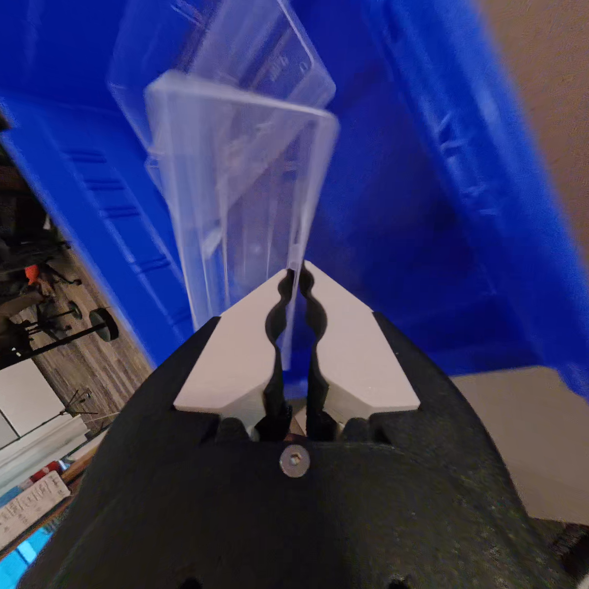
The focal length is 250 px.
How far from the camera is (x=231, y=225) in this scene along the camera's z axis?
15.8 cm

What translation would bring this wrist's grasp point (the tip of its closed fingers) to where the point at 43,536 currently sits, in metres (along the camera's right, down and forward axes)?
(-3.608, 3.496, 3.398)

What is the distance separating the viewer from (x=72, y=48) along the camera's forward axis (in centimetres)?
16.1

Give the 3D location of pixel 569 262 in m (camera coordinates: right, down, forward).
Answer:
(0.062, -0.007, 0.056)

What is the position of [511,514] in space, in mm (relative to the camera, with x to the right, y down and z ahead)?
(41, 41, 46)

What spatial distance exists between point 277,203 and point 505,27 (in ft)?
0.423

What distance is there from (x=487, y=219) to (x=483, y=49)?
5.2cm

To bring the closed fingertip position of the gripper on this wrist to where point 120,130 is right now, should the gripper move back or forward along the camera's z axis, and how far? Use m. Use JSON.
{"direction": "forward", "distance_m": 0.062}

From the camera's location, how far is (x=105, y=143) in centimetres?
20.3

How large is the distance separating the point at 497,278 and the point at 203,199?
0.167m

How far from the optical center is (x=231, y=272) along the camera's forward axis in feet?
0.554

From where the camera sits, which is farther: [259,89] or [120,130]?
[120,130]

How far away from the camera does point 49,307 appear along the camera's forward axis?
11.157 feet

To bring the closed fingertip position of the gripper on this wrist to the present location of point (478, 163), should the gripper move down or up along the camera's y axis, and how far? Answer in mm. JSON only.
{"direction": "up", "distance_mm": 22}

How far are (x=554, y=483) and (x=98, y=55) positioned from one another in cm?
43.4

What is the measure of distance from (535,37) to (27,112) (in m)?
0.296

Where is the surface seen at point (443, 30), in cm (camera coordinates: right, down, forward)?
(3.4, -6.1, 5.7)

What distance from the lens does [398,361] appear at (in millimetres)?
77

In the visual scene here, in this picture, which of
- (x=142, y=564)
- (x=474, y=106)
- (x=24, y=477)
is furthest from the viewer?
(x=24, y=477)

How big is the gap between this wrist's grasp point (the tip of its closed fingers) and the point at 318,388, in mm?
92

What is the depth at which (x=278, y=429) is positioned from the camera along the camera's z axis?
239 millimetres

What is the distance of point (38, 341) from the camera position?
4383 millimetres

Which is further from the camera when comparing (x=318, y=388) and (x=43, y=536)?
(x=43, y=536)

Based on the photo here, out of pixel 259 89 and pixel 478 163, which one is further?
pixel 259 89

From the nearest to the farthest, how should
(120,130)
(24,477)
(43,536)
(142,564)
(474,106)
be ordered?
(142,564)
(474,106)
(120,130)
(43,536)
(24,477)

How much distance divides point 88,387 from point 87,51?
5199mm

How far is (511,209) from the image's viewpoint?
6.6 cm
